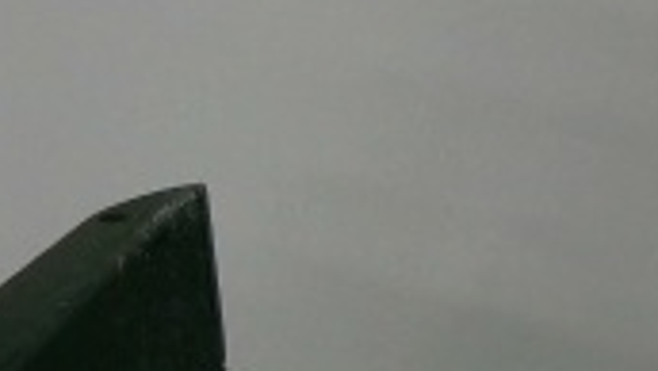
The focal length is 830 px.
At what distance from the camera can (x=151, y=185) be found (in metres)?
0.157

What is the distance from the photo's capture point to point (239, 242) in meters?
0.147

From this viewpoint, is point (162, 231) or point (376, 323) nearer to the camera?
point (162, 231)

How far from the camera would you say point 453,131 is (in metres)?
0.149

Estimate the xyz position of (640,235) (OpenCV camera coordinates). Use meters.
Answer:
(0.051, 0.008, 0.130)

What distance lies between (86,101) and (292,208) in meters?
0.050

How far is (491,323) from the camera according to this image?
0.128 meters

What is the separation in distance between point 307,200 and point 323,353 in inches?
1.11

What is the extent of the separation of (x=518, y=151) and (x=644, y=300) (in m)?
0.035

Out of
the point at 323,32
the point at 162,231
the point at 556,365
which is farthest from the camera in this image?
the point at 323,32

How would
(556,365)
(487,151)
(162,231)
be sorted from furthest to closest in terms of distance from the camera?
(487,151) → (556,365) → (162,231)

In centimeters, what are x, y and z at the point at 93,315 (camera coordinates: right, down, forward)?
(-1.9, 1.1, 7.4)

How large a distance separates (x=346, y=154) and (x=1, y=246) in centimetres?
6.0

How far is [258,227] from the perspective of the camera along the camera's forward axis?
0.147 metres

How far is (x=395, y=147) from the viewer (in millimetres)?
150

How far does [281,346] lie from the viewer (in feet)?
0.443

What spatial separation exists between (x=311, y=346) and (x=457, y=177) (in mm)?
37

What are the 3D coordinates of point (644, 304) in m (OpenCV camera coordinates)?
(0.049, 0.019, 0.123)

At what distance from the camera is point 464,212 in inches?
5.50

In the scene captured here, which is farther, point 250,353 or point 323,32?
point 323,32

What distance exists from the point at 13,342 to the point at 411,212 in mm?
83

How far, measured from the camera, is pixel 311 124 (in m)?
0.157

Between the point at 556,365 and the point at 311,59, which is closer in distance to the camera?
the point at 556,365
